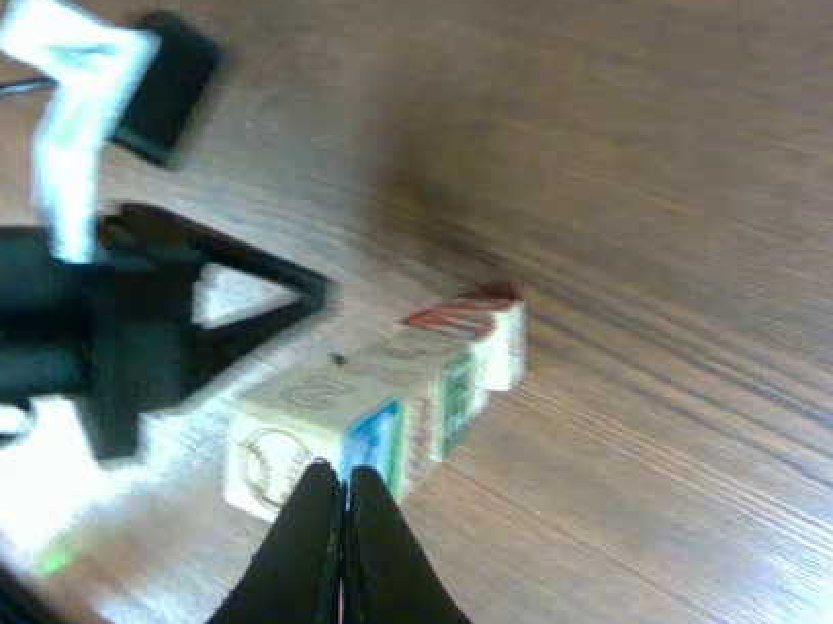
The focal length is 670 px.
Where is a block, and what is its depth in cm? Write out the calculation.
Position in the image: (318, 414)
Endpoints: (230, 443), (402, 443)
Span in the image = 402 − 230 = 172 px
True span ≈ 4.1 cm
Distance = focal length × true span / span in the image = 670 × 4.1 / 172 = 16.0 cm
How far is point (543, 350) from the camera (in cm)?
27.0
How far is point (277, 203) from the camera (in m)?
0.32
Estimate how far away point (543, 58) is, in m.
0.26
